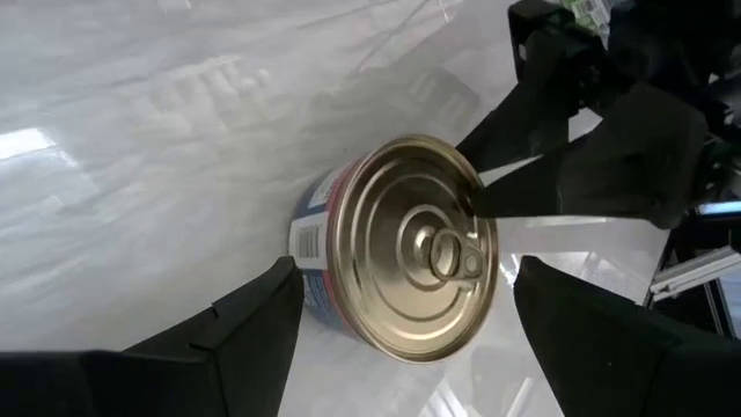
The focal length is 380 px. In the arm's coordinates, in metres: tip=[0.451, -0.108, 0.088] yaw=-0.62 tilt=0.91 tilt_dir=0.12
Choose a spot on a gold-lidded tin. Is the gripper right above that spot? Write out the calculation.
Gold-lidded tin: at (391, 247)
Going straight down, the gripper lands at: (365, 279)
Error right in the picture ≈ 0.011 m
Error up in the picture ≈ 0.010 m
Picture right, in the arm's axes = (cos(yaw), sin(yaw)) = (cos(-0.62), sin(-0.62)) = (0.814, -0.581)
Picture up, in the arm's axes = (-sin(yaw), cos(yaw)) = (0.581, 0.814)
Move = error right × picture right + error up × picture up = 0.011 × (0.814, -0.581) + 0.010 × (0.581, 0.814) = (0.015, 0.002) m
Goal = tip + move = (0.451, -0.108) + (0.015, 0.002) = (0.466, -0.106) m
Distance to move = √(0.015² + 0.002²) = 0.015 m
Lined up (within 0.02 m)? 0.015 < 0.02, so yes
